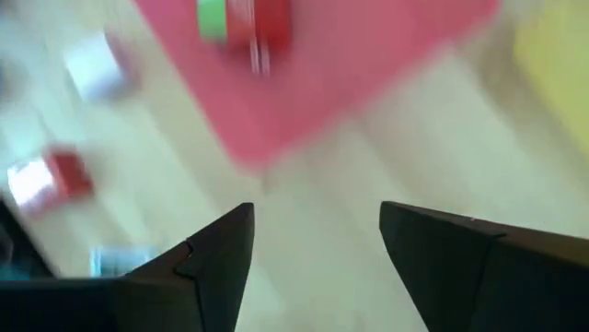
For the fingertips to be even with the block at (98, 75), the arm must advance 6.6 inches.
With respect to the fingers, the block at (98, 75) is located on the left.
